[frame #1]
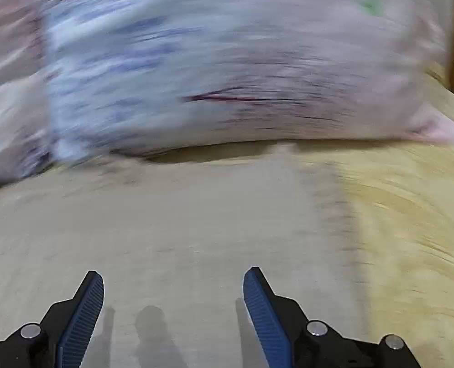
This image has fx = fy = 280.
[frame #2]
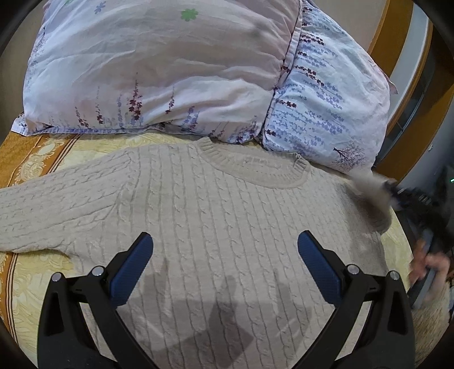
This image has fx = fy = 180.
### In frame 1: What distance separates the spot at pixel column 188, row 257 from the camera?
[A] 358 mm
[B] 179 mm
B

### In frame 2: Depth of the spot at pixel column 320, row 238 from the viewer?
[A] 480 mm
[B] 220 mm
B

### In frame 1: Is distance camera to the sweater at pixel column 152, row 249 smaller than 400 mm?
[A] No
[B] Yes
B

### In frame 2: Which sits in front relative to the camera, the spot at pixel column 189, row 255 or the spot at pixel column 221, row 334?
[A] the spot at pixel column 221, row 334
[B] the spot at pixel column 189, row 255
A

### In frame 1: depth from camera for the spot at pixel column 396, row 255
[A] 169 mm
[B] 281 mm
A

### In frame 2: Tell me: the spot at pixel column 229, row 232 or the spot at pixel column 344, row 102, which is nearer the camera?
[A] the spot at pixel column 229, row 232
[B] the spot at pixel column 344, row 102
A

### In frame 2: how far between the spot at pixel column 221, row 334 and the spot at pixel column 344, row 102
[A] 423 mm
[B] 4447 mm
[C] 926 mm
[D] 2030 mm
A

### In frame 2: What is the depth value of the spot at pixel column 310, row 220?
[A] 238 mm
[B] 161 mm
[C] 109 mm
A

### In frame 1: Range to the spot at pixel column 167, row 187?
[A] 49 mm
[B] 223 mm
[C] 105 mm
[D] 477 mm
B

